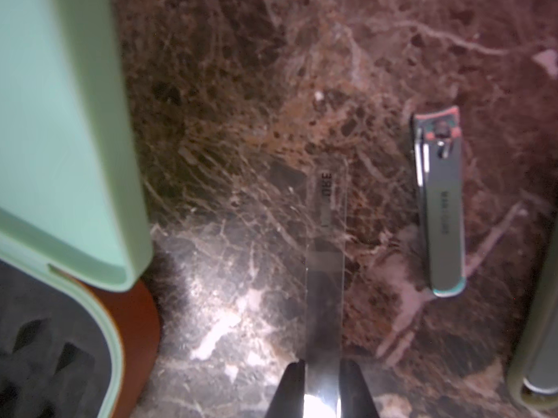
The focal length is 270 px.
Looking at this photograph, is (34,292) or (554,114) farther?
(34,292)

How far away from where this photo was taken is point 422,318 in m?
0.091

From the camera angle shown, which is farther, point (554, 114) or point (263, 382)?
point (263, 382)

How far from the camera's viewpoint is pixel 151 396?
117 millimetres

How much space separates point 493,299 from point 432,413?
0.048m

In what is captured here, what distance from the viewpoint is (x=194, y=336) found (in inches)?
4.31

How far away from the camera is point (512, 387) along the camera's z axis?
0.084 meters

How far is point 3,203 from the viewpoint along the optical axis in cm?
9.2

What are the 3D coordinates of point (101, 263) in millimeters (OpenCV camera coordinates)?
(-52, 16, 90)

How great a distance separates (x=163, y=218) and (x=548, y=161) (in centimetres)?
13.2

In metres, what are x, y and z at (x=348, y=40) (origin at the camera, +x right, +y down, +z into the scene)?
(0.022, -0.049, 0.085)

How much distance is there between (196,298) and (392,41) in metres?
0.107

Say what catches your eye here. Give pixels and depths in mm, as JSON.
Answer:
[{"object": "brown marble tabletop", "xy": [479, 35], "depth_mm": 77}]

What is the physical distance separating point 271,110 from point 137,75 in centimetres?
4.6

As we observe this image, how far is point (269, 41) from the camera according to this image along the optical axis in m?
0.091

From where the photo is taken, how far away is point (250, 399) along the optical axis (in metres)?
0.108

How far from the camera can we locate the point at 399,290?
91mm
